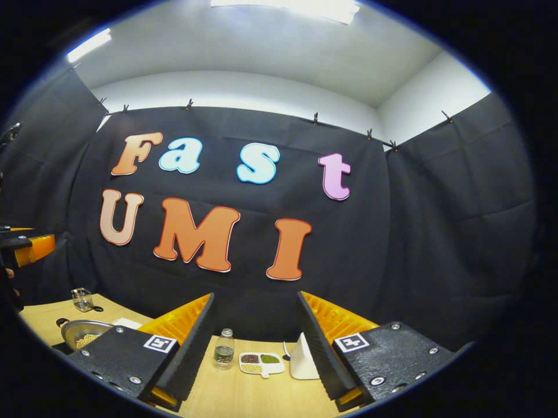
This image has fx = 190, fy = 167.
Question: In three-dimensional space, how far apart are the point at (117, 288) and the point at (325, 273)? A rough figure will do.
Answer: Close to 42 inches.

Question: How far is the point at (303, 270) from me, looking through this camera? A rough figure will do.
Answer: About 32 inches.

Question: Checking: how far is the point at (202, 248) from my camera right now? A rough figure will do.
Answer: 30 inches.

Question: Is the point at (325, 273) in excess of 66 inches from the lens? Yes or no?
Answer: No.

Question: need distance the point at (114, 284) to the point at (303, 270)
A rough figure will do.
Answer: Best guess: 38 inches.

